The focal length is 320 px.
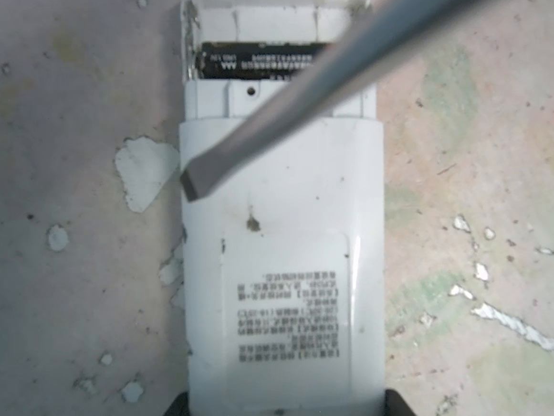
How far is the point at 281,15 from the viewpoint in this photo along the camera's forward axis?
9.2 cm

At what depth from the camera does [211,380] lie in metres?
0.08

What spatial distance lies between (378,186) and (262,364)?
52 mm

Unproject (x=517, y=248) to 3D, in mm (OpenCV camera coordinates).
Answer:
(78, 12, 101)

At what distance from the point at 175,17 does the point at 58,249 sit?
73mm

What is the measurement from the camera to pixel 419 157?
0.329ft

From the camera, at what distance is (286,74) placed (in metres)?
0.09

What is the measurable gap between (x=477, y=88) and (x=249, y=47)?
7.2 centimetres

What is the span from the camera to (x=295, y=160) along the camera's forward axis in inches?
3.20

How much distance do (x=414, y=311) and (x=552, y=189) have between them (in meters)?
0.06

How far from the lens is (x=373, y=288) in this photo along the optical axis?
0.08 metres

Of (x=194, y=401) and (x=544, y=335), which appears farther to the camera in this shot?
(x=544, y=335)

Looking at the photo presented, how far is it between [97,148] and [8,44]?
0.04 meters

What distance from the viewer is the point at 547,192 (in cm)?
10.1

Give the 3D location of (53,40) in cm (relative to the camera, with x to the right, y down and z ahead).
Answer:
(-6.5, -4.6, 9.7)

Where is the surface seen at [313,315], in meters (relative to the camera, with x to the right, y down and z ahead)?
(0.009, 0.026, 0.080)

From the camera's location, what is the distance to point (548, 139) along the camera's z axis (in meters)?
0.10

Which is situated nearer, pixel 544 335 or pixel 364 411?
pixel 364 411

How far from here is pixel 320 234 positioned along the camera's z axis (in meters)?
0.08

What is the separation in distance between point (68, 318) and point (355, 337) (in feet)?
0.28
